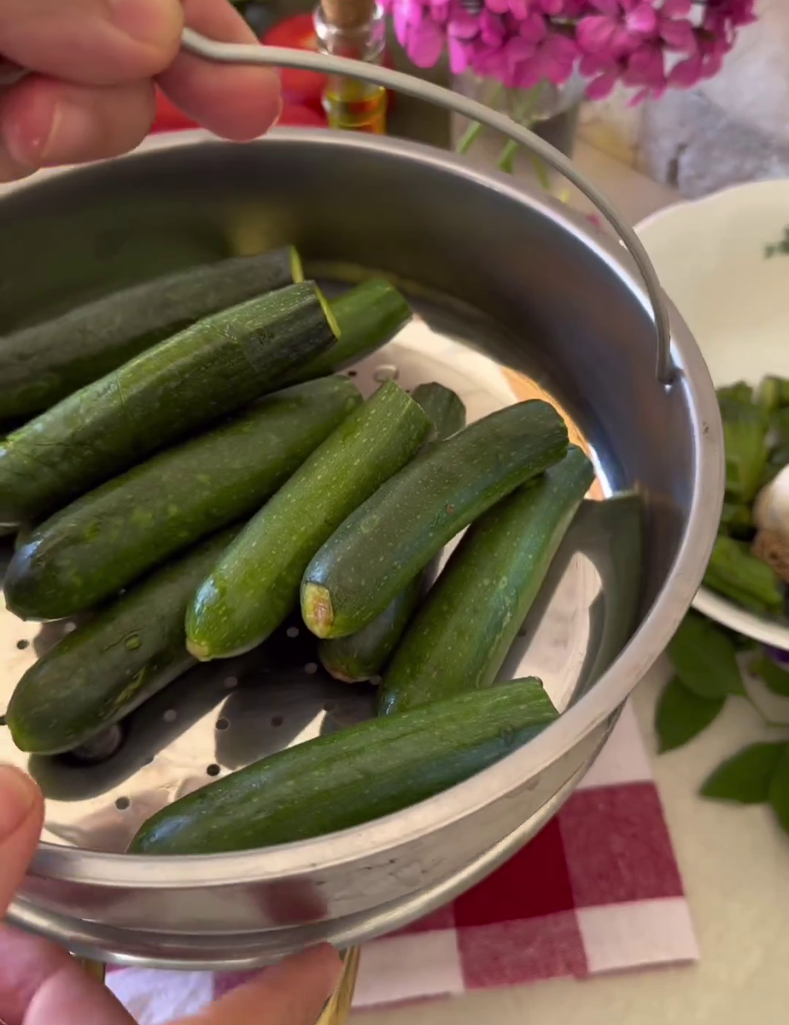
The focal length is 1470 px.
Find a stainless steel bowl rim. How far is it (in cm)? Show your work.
Pixel: (548, 739)
Edges: (302, 872), (630, 262)
Size in pixels = √((630 - 302)² + (872 - 262)²) = 693 px
Physical size ≈ 19.1 cm
Depth = focal length × physical size / size in pixels = 1470 × 19.1 / 693 = 40.5 cm
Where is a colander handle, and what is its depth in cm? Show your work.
Pixel: (472, 114)
Edges: (185, 29), (665, 307)
Size in pixels = √((665 - 185)² + (307 - 29)²) = 555 px
Physical size ≈ 16.7 cm
Depth = focal length × physical size / size in pixels = 1470 × 16.7 / 555 = 44.2 cm
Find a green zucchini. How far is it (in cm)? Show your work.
Pixel: (350, 776)
Edges: (129, 850), (550, 705)
Size in pixels = √((550 - 129)² + (850 - 705)²) = 445 px
Physical size ≈ 13.0 cm
Depth = focal length × physical size / size in pixels = 1470 × 13.0 / 445 = 42.9 cm
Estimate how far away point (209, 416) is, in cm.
50.5
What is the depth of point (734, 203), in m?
0.636
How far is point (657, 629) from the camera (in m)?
0.425
